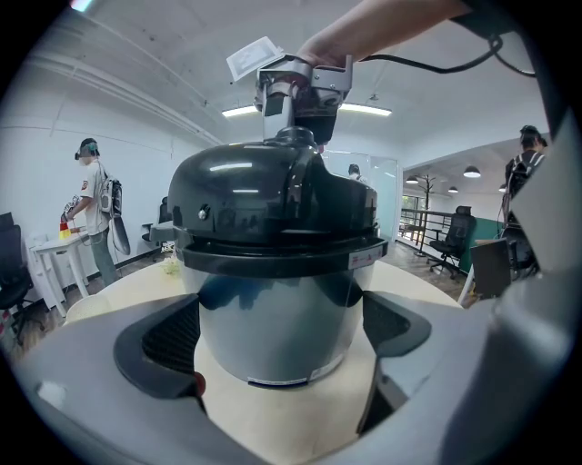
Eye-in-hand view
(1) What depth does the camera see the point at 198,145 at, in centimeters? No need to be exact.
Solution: 320 centimeters
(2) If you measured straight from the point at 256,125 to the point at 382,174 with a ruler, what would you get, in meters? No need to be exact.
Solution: 4.02 meters
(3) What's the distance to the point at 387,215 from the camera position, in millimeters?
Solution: 3696 millimeters
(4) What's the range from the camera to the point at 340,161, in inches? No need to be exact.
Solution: 137 inches
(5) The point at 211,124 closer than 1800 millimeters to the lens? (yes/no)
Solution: no
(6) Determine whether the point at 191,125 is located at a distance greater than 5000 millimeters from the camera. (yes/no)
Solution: no
